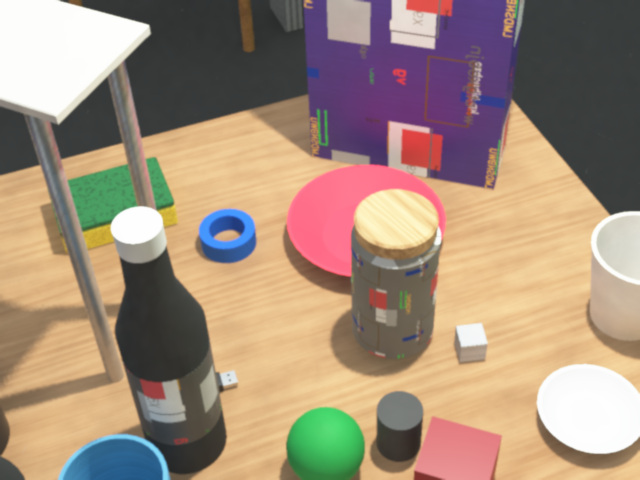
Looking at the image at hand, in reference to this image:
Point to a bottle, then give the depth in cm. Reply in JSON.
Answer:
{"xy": [166, 349], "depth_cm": 63.2}

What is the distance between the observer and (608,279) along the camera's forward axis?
29.83 inches

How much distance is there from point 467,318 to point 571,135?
4.693ft

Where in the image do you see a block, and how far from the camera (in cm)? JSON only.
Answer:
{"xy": [470, 342], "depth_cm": 78.3}

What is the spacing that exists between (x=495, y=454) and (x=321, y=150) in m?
0.39

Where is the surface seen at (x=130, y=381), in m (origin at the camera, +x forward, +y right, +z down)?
(0.669, -0.127, 0.095)

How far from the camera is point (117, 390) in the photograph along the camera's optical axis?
31.02 inches

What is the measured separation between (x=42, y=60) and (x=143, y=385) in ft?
0.72

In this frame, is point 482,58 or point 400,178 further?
point 400,178

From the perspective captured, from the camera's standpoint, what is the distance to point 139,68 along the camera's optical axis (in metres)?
2.38

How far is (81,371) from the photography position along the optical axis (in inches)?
31.57

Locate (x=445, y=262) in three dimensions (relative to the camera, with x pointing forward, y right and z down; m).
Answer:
(0.871, 0.110, 0.020)

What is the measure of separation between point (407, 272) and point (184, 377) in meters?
0.18

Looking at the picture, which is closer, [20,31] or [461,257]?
[20,31]

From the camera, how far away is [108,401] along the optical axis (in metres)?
0.78

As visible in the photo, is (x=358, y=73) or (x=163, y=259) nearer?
(x=163, y=259)

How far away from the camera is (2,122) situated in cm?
225.7

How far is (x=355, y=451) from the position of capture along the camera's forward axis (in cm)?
69.4

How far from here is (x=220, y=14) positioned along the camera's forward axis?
2.53 metres
